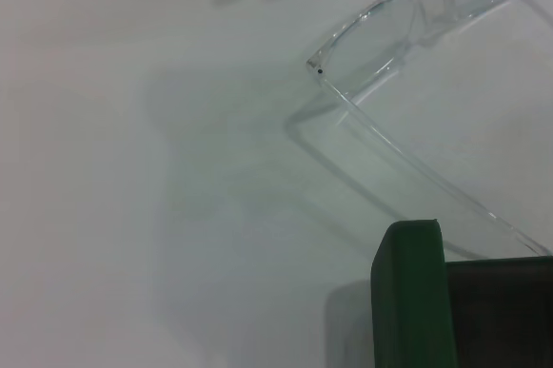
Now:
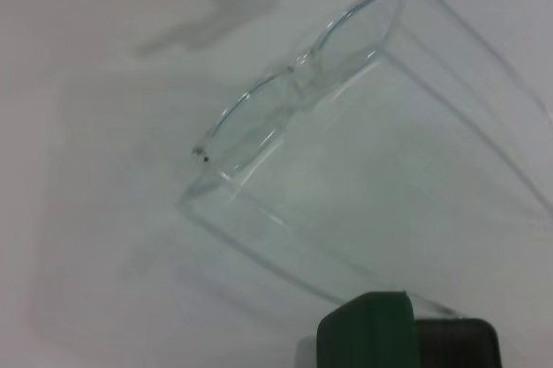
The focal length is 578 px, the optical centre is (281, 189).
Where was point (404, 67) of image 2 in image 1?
[541, 6]
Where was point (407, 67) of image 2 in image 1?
[544, 7]
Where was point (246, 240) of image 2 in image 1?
[352, 167]
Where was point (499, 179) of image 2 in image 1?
out of view
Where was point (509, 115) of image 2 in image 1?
out of view
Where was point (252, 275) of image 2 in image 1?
[355, 203]
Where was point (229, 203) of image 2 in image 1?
[338, 129]
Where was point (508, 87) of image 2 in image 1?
out of view
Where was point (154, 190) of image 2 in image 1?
[263, 110]
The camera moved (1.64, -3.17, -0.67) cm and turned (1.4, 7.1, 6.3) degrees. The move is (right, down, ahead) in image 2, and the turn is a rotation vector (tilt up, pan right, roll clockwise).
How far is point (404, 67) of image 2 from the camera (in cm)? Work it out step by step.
Same point in image 1: (541, 6)
Lens distortion: small
With the camera's turn undone = (541, 6) rotated by (-1.4, -7.1, -6.3) degrees = (438, 7)
Parallax in y = 7 − 67 = -60 px
Pixels from centre = 7 − 189 = -182 px
Depth = (focal length × move down − pixels from centre × move ahead) ÷ parallax = (578 × (-3.17) − (-182) × (-0.67)) ÷ (-60) = (-1832.26 − 121.94) ÷ (-60) = -1954.2 ÷ (-60) = 32.6 cm
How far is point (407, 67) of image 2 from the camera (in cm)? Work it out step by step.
Same point in image 1: (544, 7)
Lens distortion: small
With the camera's turn undone = (544, 7) rotated by (-1.4, -7.1, -6.3) degrees = (441, 8)
Parallax in y = 8 − 67 = -59 px
Pixels from centre = 8 − 189 = -181 px
Depth = (focal length × move down − pixels from centre × move ahead) ÷ parallax = (578 × (-3.17) − (-181) × (-0.67)) ÷ (-59) = (-1832.26 − 121.27) ÷ (-59) = -1953.53 ÷ (-59) = 33.1 cm
